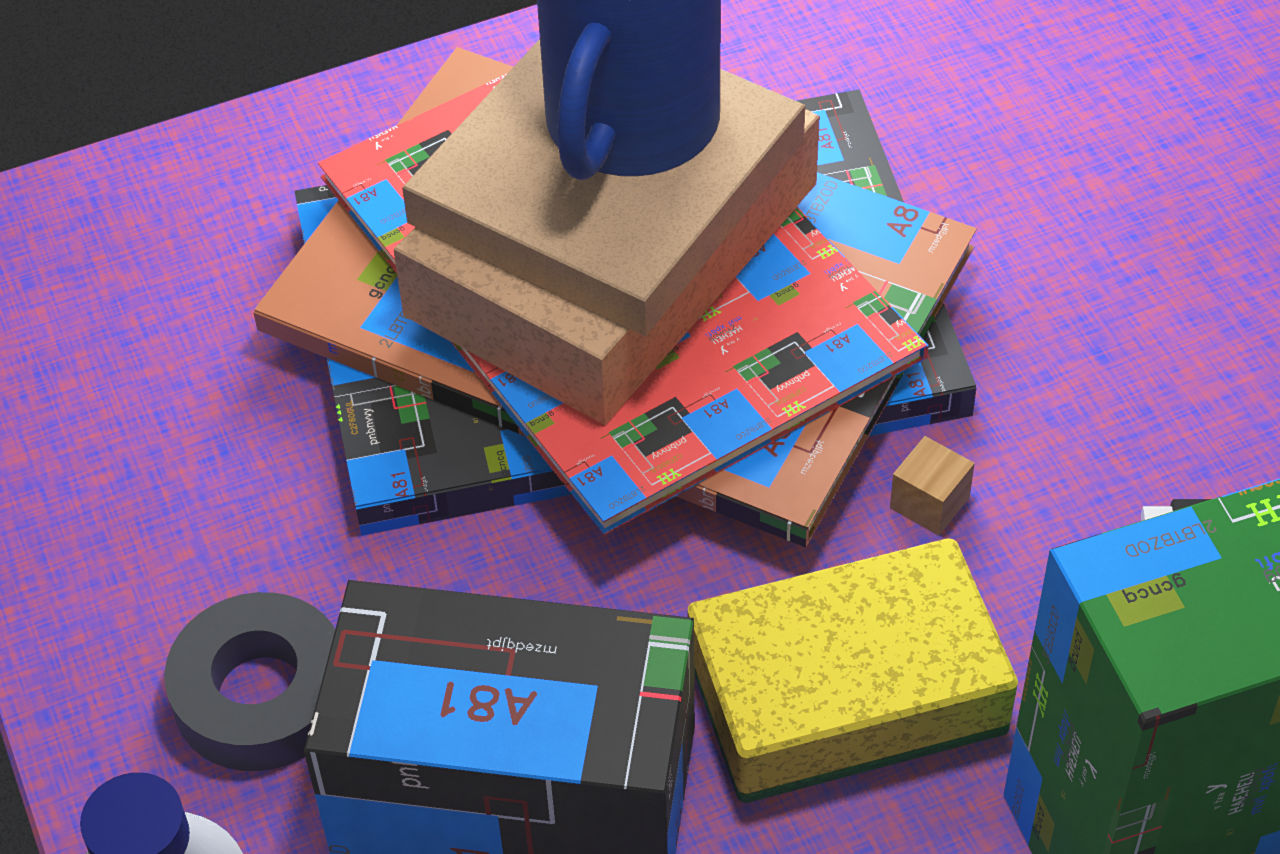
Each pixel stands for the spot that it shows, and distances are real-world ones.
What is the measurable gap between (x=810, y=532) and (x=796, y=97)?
0.826ft

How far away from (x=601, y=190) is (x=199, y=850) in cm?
31.6

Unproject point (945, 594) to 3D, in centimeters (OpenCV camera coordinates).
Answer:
(11.2, 6.1, 92.3)

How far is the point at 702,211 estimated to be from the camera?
3.110 ft

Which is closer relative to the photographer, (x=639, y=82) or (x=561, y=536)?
(x=639, y=82)

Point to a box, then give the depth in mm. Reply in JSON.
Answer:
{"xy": [501, 726], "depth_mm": 847}

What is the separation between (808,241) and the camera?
1022 millimetres

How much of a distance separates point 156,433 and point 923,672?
0.33m

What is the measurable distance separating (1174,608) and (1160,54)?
1.432 ft

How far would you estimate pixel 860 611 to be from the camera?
3.016 ft

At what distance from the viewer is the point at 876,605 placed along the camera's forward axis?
0.92 meters

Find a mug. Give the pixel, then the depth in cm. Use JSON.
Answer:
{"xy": [630, 82], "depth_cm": 92.0}

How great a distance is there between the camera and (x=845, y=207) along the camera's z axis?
41.15 inches

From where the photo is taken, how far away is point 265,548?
0.98 metres

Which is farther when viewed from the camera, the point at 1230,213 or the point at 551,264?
the point at 1230,213

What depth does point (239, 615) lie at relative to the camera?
94.4 cm

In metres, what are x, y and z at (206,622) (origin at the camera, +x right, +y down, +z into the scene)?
(-0.162, 0.073, 0.942)

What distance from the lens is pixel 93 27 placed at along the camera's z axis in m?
2.47

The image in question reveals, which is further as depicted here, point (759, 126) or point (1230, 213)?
point (1230, 213)
